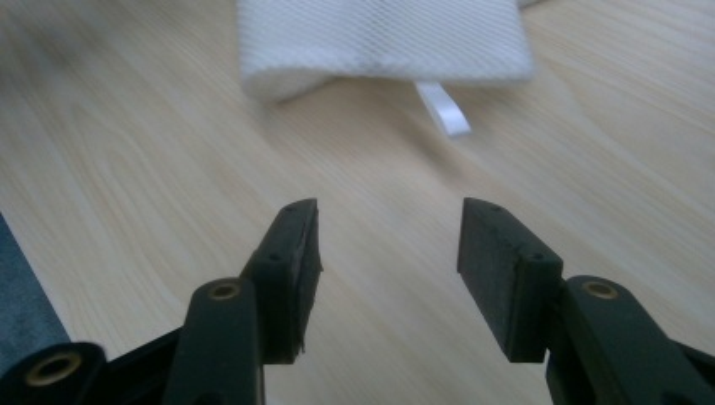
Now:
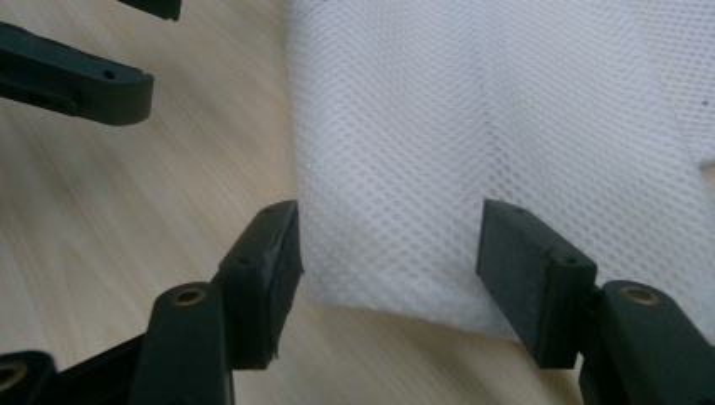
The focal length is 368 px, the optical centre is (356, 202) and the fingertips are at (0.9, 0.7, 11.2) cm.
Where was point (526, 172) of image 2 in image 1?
[396, 9]
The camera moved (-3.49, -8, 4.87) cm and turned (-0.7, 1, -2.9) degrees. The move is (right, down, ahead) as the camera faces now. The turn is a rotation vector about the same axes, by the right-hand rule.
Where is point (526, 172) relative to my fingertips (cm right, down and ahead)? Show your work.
Match in image 1: (396, 9)
Lens distortion: small
Corrected for the turn = (396, 9) rotated by (0.7, -1, 2.9) degrees = (400, 6)
Parallax in y = 6 - 172 = -166 px
Pixels from centre = 6 - 202 = -196 px
Depth = (focal length · move down - pixels from centre · move ahead) / parallax = (368 · (-8) - (-196) · 4.87) / (-166) = (-2944 - (-954.52)) / (-166) = -1989.48 / (-166) = 12.0 cm
Right of the camera = (x - centre x) · depth / focal length = (526 - 356) · 12.0 / 368 = 5.5 cm
Down from the camera = (y - centre y) · depth / focal length = (172 - 202) · 12.0 / 368 = -1.0 cm
Offset = (right, down, depth) - fingertips = (5.5, -1.0, 12.0) - (0.9, 0.7, 11.2) = (4.6, -1.7, 0.8) cm
Would closing now pinch that exact spot? maybe
